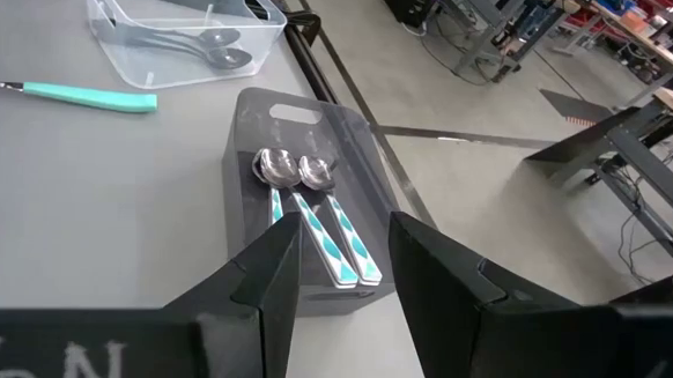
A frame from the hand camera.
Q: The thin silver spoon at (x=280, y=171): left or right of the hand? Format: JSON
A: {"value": "left"}
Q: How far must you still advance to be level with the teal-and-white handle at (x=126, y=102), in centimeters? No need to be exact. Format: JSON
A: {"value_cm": 26}
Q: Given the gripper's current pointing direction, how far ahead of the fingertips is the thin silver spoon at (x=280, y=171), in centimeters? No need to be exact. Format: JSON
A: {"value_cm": 25}
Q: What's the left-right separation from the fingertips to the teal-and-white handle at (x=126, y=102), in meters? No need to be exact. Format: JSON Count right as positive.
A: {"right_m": -0.20}
